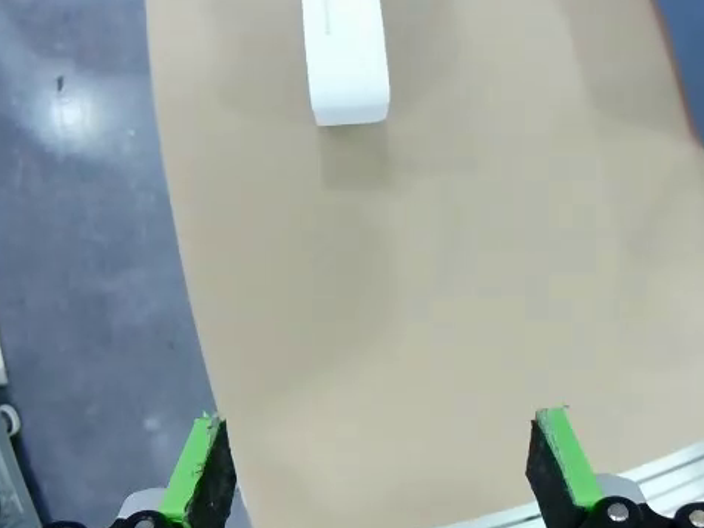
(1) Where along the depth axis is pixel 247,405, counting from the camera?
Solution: About 0.38m.
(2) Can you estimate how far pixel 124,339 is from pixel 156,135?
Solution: About 0.52m.
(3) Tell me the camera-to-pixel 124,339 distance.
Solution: About 1.27m.
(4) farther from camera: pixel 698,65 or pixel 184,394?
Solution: Pixel 184,394.
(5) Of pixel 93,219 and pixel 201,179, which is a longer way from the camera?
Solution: Pixel 93,219.
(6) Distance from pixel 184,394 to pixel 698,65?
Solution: About 1.26m.
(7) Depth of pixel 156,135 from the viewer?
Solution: About 1.27m.
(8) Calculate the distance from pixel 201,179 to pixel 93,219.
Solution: About 1.05m.
